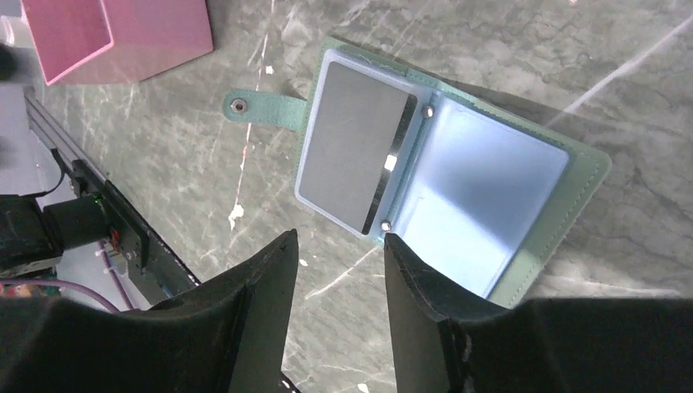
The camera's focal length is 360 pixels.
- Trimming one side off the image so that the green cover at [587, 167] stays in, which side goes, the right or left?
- Left.
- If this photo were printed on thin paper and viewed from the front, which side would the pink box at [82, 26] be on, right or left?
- Left.
